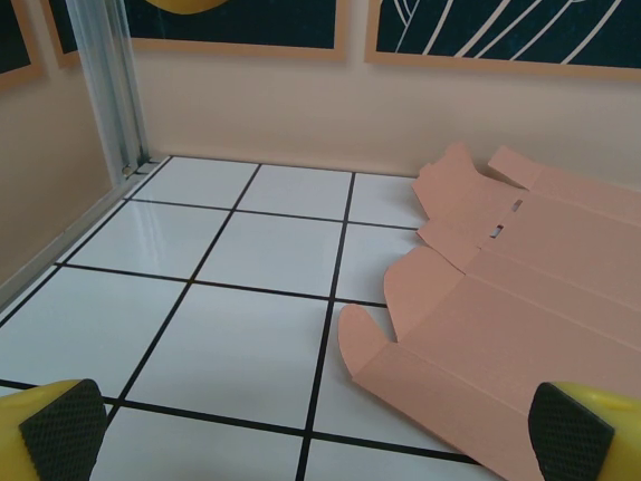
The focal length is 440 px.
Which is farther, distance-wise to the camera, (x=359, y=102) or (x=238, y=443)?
(x=359, y=102)

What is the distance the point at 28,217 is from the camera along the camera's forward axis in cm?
37.2

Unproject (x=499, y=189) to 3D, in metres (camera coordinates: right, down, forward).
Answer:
(0.166, -0.048, 0.412)

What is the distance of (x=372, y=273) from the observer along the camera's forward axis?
0.32 meters

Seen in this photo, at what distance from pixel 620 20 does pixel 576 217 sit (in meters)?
0.18

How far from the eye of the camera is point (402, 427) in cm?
22.0

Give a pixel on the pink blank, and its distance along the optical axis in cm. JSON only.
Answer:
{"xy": [537, 295], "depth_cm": 30.7}

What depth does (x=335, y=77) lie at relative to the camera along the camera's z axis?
1.478ft

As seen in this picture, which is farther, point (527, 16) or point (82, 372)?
point (527, 16)

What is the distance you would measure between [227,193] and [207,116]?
0.425 feet

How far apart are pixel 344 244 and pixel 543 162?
0.841 ft

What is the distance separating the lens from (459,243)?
349mm

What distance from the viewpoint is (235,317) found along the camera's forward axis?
0.28 m

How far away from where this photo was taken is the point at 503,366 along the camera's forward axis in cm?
24.8

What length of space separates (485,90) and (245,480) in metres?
0.40

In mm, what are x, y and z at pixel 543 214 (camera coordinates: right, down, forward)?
(192, -22, 382)

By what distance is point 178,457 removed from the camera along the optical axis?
0.20m

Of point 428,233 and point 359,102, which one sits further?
point 359,102
